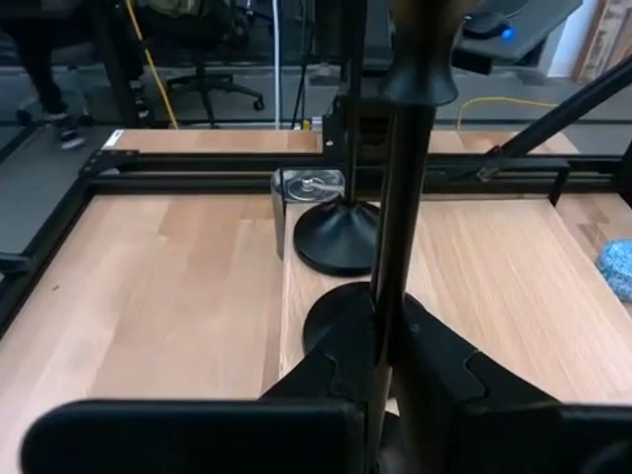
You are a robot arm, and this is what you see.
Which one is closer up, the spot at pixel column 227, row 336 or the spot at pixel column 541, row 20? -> The spot at pixel column 227, row 336.
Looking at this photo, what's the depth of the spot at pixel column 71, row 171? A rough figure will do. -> 2.29m.
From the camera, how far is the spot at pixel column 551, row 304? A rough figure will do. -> 0.24m.
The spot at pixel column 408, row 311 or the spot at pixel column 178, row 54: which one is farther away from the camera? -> The spot at pixel column 178, row 54.
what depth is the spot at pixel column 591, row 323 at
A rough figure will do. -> 0.23m.
